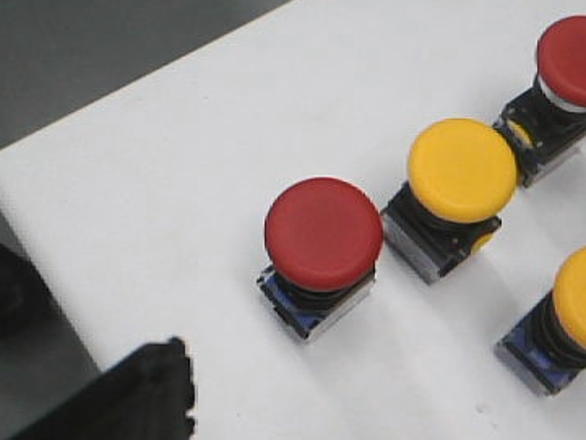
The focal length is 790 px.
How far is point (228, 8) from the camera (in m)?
1.26
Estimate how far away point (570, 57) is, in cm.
29.2
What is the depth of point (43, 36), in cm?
120.3
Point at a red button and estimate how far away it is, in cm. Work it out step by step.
Location: (325, 234)
Edge pixels: (265, 234), (382, 234)
Size in pixels = 382 - 265 = 117 px
Physical size ≈ 3.7 cm
Distance from the camera = focal length × physical size / size in pixels = 790 × 3.7 / 117 = 25.0 cm
